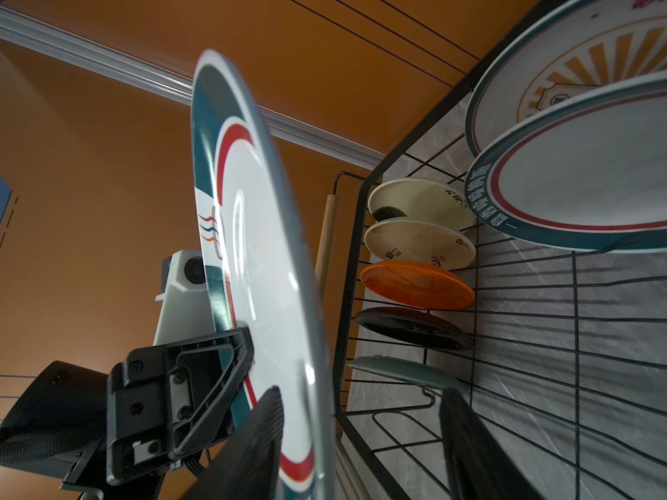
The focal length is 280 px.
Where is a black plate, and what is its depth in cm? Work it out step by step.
Pixel: (409, 325)
Opposite edges: (359, 312), (472, 341)
Apparent size = sqrt((472 - 359)^2 + (341 - 312)^2) = 117 px
True size ≈ 13.8 cm
Depth = focal length * true size / apparent size = 280 * 13.8 / 117 = 33.0 cm
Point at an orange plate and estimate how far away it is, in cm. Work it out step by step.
Pixel: (421, 285)
Opposite edges: (361, 273), (474, 296)
Apparent size = sqrt((474 - 361)^2 + (296 - 273)^2) = 115 px
True size ≈ 14.2 cm
Depth = focal length * true size / apparent size = 280 * 14.2 / 115 = 34.6 cm
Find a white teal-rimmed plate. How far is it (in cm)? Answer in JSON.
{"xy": [640, 167], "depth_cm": 16.4}
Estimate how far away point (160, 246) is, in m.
0.634
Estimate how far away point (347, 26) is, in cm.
46.0
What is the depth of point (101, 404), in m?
0.215
